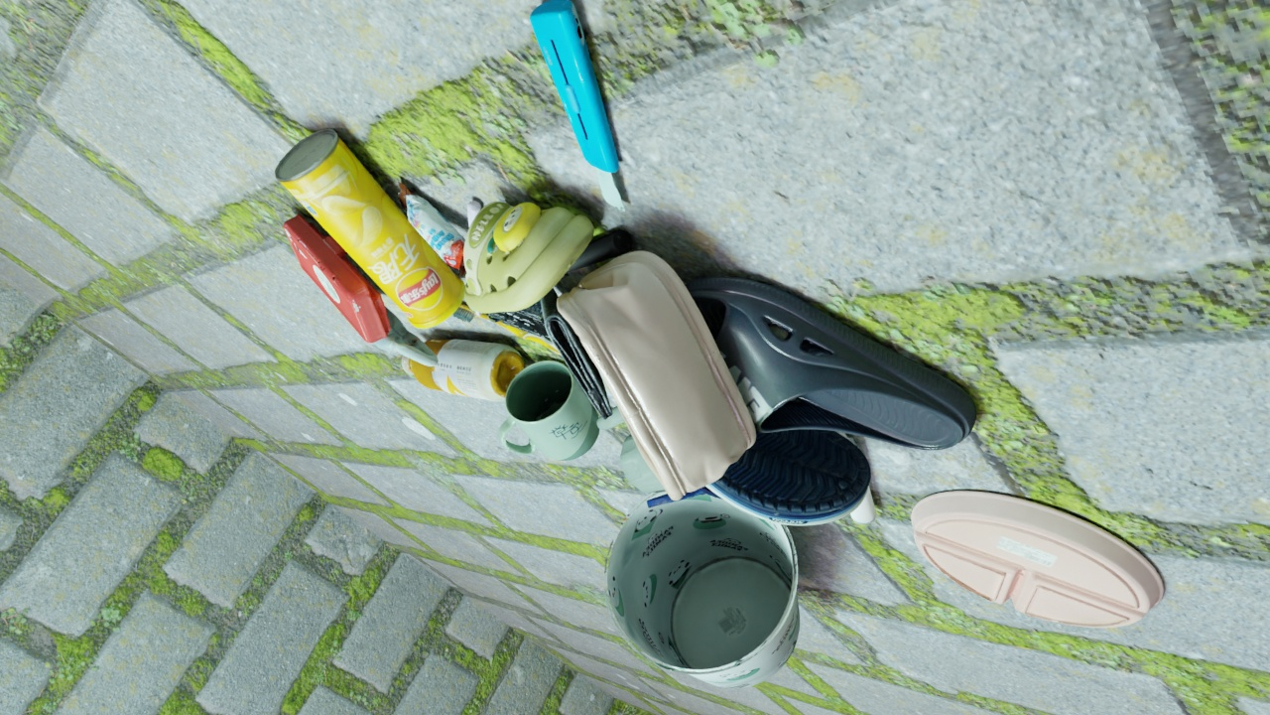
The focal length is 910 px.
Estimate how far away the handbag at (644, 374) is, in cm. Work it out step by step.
Opposite edges: (602, 265), (723, 476)
Real size ≈ 21.4 cm
Size in pixels = √((723 − 602)² + (476 − 265)²) = 243 px
Depth = focal length × real size ÷ size in pixels = 910 × 21.4 ÷ 243 = 80.1 cm
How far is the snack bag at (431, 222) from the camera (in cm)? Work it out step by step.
Opposite edges: (399, 189), (463, 257)
Real size ≈ 8.9 cm
Size in pixels = √((463 − 399)² + (257 − 189)²) = 93 px
Depth = focal length × real size ÷ size in pixels = 910 × 8.9 ÷ 93 = 87.1 cm
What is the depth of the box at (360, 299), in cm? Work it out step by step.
Opposite edges: (294, 216), (430, 367)
Real size ≈ 22.7 cm
Size in pixels = √((430 − 294)² + (367 − 216)²) = 203 px
Depth = focal length × real size ÷ size in pixels = 910 × 22.7 ÷ 203 = 101.8 cm
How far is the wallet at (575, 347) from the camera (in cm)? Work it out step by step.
Opposite edges: (543, 297), (607, 418)
Real size ≈ 12.9 cm
Size in pixels = √((607 − 543)² + (418 − 297)²) = 137 px
Depth = focal length × real size ÷ size in pixels = 910 × 12.9 ÷ 137 = 85.7 cm
